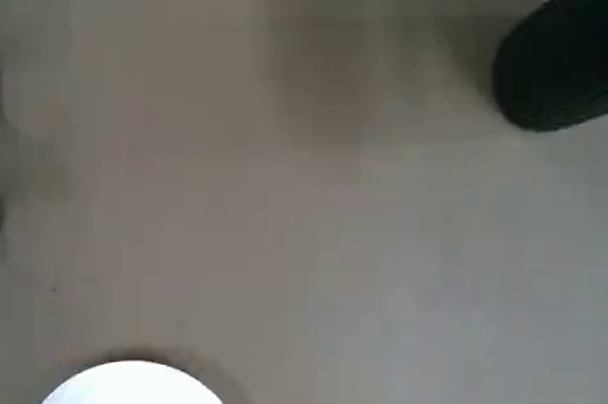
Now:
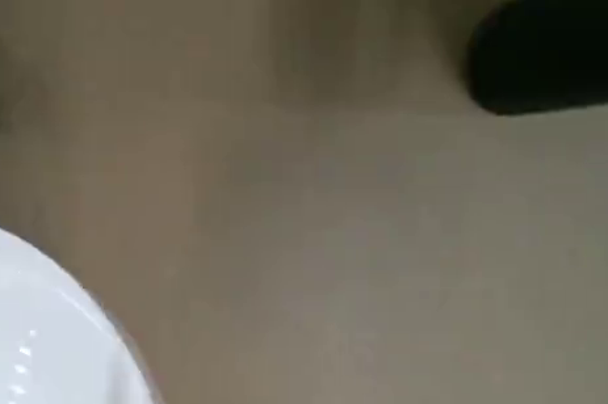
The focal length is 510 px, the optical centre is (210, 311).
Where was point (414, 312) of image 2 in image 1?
[479, 359]
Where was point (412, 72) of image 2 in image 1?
[435, 100]
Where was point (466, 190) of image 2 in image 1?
[518, 217]
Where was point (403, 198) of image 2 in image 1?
[446, 232]
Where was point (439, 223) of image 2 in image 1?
[492, 256]
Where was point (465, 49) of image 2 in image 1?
[489, 70]
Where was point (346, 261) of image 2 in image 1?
[390, 307]
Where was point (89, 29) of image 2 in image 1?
[95, 99]
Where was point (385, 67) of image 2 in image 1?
[404, 99]
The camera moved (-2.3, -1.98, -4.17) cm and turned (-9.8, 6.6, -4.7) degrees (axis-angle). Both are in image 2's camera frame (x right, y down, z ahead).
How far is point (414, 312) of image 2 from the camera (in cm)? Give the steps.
Match in image 1: (479, 359)
Lens distortion: small
With the camera's turn undone = (479, 359) rotated by (9.8, -6.6, 4.7) degrees = (406, 290)
Parallax in y = 290 - 312 = -22 px
Pixels from centre = 290 - 311 = -21 px
Depth = (focal length * move down - pixels from centre * move ahead) / parallax = (510 * (-1.98) - (-21) * (-4.17)) / (-22) = (-1009.8 - 87.57) / (-22) = -1097.37 / (-22) = 49.9 cm
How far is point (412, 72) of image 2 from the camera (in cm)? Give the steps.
Match in image 1: (435, 100)
Lens distortion: small
With the camera's turn undone = (435, 100) rotated by (9.8, -6.6, 4.7) degrees = (404, 21)
Parallax in y = 21 - 72 = -51 px
Pixels from centre = 21 - 311 = -290 px
Depth = (focal length * move down - pixels from centre * move ahead) / parallax = (510 * (-1.98) - (-290) * (-4.17)) / (-51) = (-1009.8 - 1209.3) / (-51) = -2219.1 / (-51) = 43.5 cm
